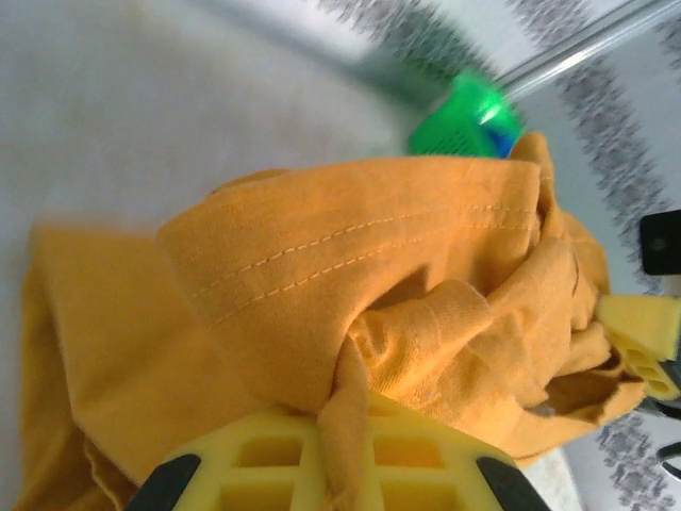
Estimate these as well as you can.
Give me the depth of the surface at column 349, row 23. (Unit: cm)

46

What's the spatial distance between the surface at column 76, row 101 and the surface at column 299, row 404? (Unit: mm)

233

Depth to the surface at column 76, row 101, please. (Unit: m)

0.23

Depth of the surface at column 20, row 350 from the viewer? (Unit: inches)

7

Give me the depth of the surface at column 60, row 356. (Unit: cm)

18

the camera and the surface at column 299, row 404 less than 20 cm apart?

yep

